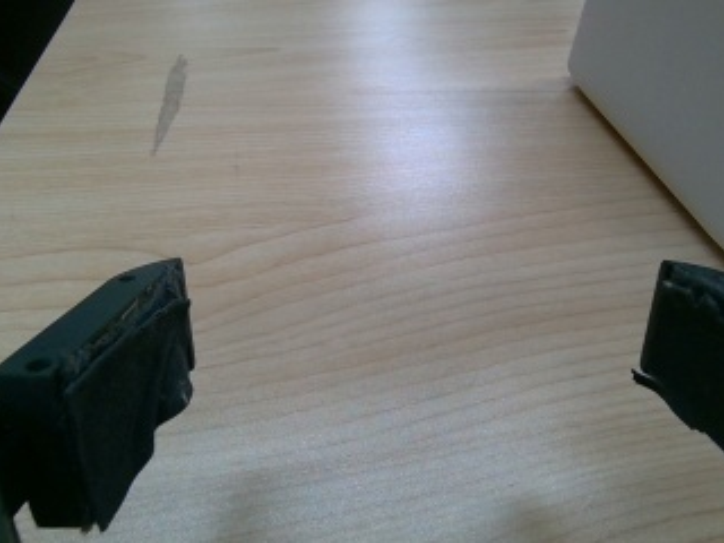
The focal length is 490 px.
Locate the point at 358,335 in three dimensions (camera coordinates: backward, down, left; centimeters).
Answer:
(-14.9, 2.0, 0.1)

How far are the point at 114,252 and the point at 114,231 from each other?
11mm

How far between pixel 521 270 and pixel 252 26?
23.5 cm

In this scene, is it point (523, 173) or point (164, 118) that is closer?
point (523, 173)

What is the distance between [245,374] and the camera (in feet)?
0.458

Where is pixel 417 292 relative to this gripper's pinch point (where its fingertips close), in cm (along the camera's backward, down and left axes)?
(-4.7, 0.0, -0.7)

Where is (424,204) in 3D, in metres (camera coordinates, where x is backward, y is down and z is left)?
(-0.191, -0.026, -0.024)

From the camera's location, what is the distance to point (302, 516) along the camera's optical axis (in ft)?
0.374

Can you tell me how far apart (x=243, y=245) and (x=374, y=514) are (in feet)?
0.328

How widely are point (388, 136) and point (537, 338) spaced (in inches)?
4.60

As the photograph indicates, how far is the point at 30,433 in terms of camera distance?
6.0 cm

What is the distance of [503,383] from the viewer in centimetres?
13.9

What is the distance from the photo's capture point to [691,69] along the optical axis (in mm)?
175

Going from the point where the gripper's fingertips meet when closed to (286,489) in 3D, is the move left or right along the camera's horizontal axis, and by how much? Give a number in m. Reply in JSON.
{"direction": "left", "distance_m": 0.029}

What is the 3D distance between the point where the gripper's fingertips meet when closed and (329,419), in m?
0.041

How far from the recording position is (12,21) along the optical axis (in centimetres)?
109.1

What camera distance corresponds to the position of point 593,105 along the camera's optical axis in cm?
24.5

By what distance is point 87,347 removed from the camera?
6.4 cm

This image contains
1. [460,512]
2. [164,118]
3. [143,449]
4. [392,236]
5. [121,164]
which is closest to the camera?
[143,449]

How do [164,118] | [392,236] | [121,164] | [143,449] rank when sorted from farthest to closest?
[164,118] → [121,164] → [392,236] → [143,449]

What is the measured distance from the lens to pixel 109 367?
6.6cm

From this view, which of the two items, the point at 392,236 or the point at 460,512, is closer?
the point at 460,512

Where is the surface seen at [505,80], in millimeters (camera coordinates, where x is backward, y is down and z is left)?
(-260, -102, -77)

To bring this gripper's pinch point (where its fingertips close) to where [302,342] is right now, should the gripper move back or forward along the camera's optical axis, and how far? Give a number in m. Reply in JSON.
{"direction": "forward", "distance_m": 0.034}

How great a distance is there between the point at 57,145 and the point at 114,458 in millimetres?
192

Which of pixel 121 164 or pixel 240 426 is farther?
pixel 121 164

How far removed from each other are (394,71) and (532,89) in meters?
0.073
